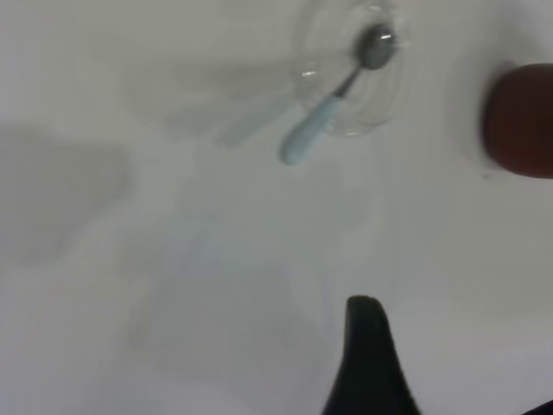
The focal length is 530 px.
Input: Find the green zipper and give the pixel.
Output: I don't see the green zipper anywhere in the frame.
